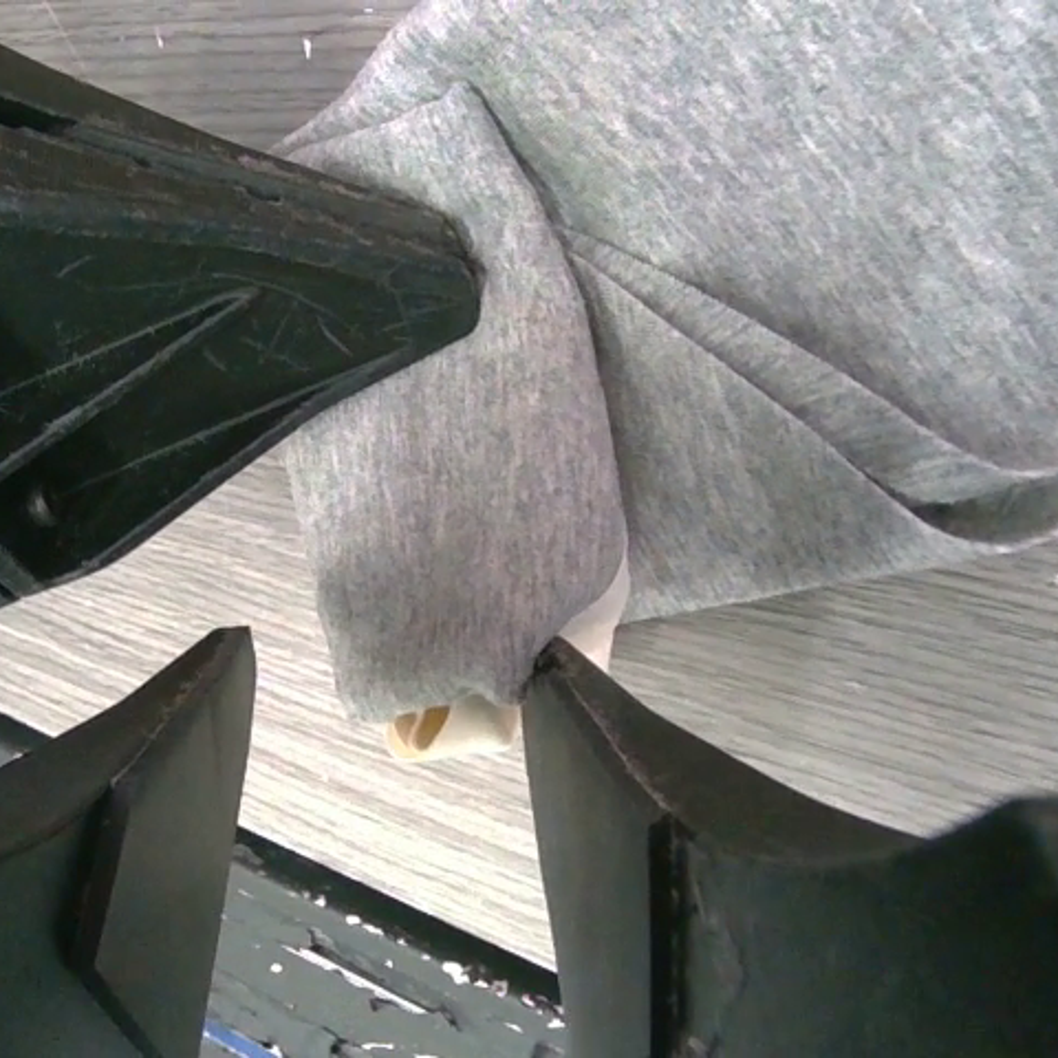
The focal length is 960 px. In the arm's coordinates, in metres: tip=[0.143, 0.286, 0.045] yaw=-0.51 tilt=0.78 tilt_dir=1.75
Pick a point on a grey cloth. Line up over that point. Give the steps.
Grey cloth: at (823, 214)
Spot straight below the gripper: (389, 651)
Gap right in the image ≈ 0.054 m
Gap up in the image ≈ 0.066 m
Image right, in the arm's axes = (cos(yaw), sin(yaw)) = (cos(-0.51), sin(-0.51)) = (0.873, -0.488)
Image up, in the arm's axes = (-sin(yaw), cos(yaw)) = (0.488, 0.873)
Move = gap right × image right + gap up × image up = 0.054 × (0.873, -0.488) + 0.066 × (0.488, 0.873) = (0.079, 0.031) m
Target = tip + move = (0.143, 0.286) + (0.079, 0.031) = (0.222, 0.317) m
Length of the move = √(0.079² + 0.031²) = 0.085 m
Lined up already (within 0.02 m)? 0.085 ≥ 0.02, so no
